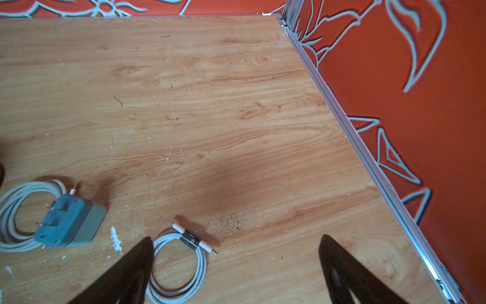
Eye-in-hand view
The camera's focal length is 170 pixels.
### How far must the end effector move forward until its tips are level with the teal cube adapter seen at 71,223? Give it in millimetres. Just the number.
51

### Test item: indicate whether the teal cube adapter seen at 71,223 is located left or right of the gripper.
left

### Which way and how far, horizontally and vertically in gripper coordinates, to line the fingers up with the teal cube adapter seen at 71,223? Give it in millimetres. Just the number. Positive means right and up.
-159, -44

